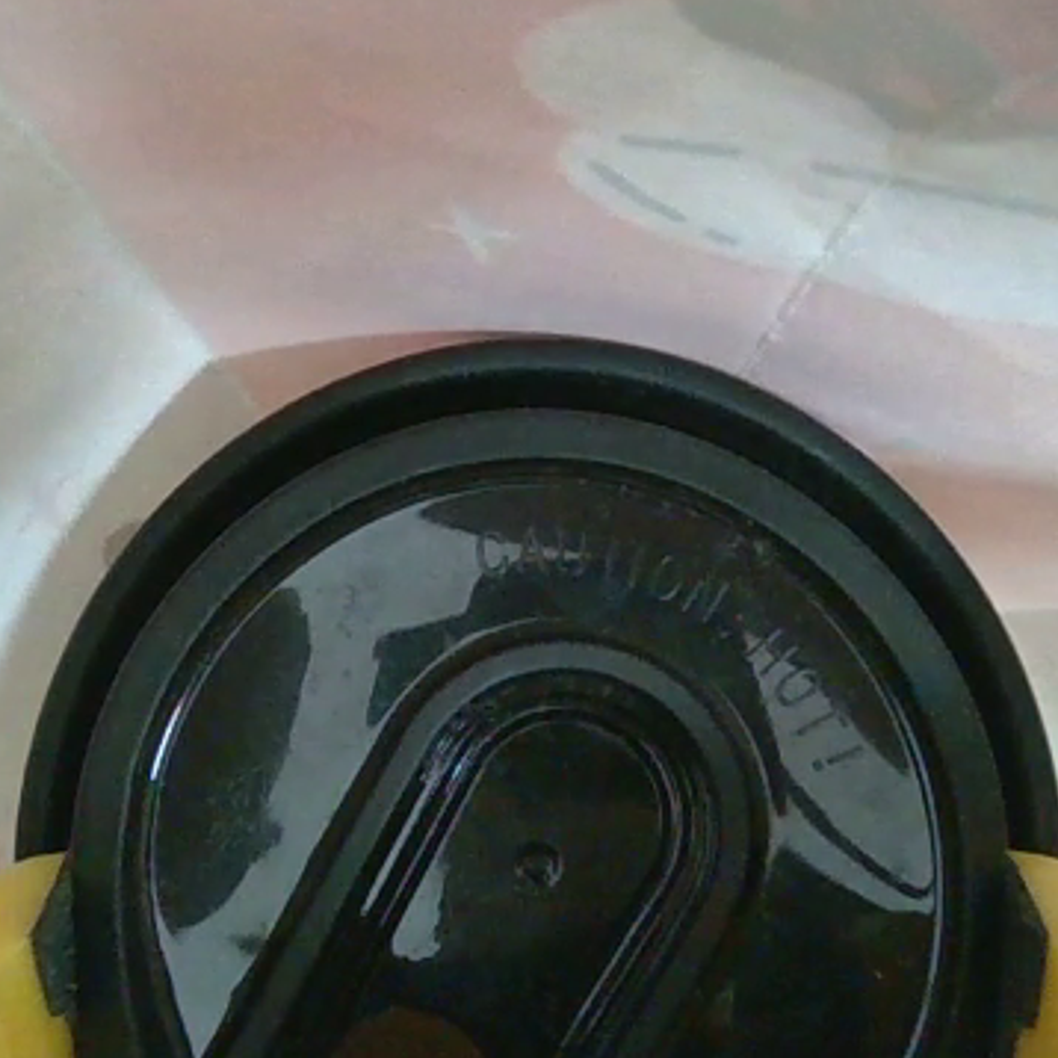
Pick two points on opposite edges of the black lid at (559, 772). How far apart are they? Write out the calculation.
True size ~ 8.3 cm
Edges: (31, 772), (1050, 772)
Apparent size = 1050 - 31 = 1019 px
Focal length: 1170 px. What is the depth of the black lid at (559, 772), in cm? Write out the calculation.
Depth = focal length * true size / apparent size = 1170 * 8.3 / 1019 = 9.5 cm
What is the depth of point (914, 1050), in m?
0.085
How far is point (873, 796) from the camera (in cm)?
9.0
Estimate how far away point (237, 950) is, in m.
0.085
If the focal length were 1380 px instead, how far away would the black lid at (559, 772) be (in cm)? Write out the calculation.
Depth = focal length * true size / apparent size = 1380 * 8.3 / 1019 = 11.2 cm
